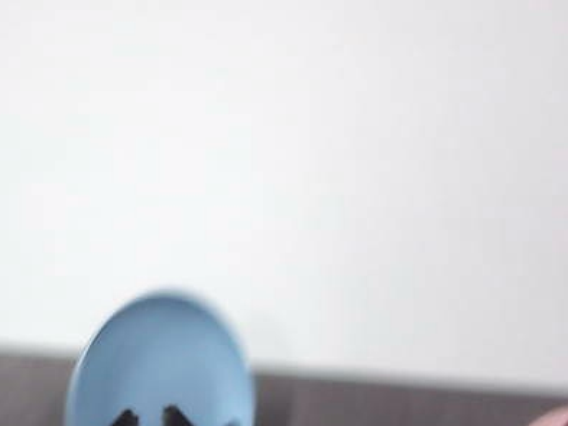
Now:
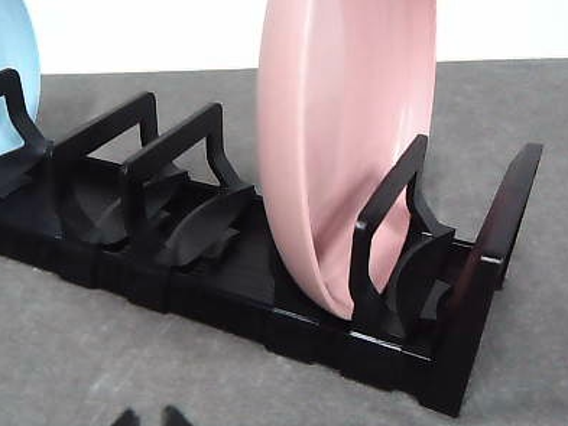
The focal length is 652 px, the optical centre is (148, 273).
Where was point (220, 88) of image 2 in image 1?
[408, 410]
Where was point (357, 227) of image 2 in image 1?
out of view
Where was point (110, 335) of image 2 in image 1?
out of view
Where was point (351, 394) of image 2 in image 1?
out of view
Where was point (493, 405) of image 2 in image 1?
out of view
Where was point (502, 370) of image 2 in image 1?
out of view
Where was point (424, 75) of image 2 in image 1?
out of view
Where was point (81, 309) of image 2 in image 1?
out of view
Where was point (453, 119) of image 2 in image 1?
out of view
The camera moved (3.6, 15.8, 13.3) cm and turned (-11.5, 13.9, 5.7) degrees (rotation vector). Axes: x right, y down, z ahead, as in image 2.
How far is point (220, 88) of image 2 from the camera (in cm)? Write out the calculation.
Same point in image 1: (408, 410)
Lens distortion: small
Corrected for the turn = (408, 410) rotated by (11.5, -13.9, -5.7) degrees = (240, 256)
Disparity in y = 256 - 88 = 168 px
Pixels from centre = 256 - 273 = -17 px
Depth = (focal length × move down - pixels from centre × move ahead) / disparity = (652 × 15.8 - (-17) × 13.3) / 168 = (10301.6 - (-226.1)) / 168 = 10527.7 / 168 = 62.7 cm
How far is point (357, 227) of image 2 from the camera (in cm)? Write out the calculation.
Same point in image 1: out of view, so can't triangulate
Depth by eye ≈ 26.8 cm
